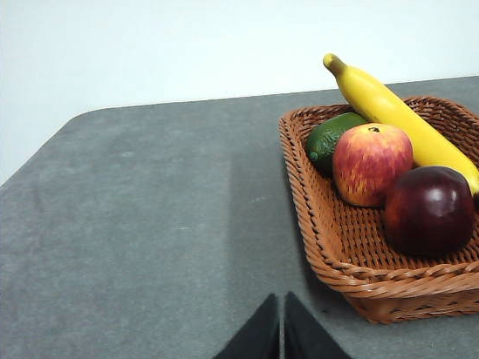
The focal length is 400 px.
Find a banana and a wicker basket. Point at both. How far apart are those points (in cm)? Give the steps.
Banana: at (402, 120), depth ≈ 38.9 cm
Wicker basket: at (415, 282), depth ≈ 20.8 cm
Difference in the image plane ≈ 13.4 cm
Depth difference = 38.9 − 20.8 = 18.1 cm
Distance = √(difference in the image plane² + depth difference²) = √(13.4² + 18.1²) = 22.5 cm
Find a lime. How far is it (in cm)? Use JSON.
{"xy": [332, 138], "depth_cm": 38.5}
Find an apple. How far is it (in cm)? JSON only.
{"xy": [372, 162], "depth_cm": 32.3}
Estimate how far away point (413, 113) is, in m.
0.396
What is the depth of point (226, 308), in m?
0.281
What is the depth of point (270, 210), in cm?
38.7
